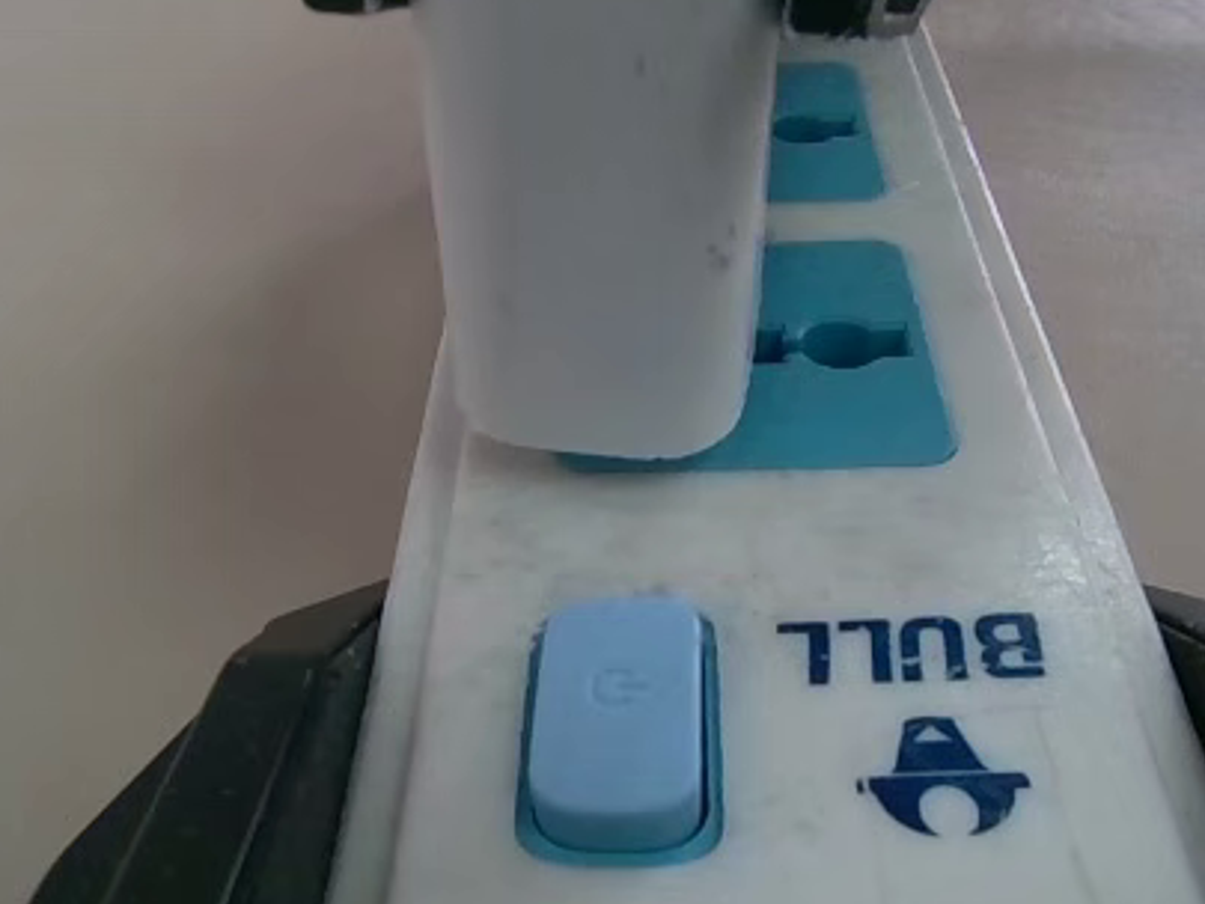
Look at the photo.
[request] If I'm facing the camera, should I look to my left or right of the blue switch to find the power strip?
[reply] left
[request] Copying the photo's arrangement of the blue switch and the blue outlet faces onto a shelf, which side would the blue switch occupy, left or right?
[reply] left
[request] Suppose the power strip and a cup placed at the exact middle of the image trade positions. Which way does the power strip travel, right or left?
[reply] left
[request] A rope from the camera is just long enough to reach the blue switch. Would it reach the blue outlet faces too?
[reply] no
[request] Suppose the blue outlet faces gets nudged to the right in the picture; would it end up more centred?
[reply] no
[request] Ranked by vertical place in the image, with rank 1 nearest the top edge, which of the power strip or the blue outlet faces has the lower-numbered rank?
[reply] the blue outlet faces
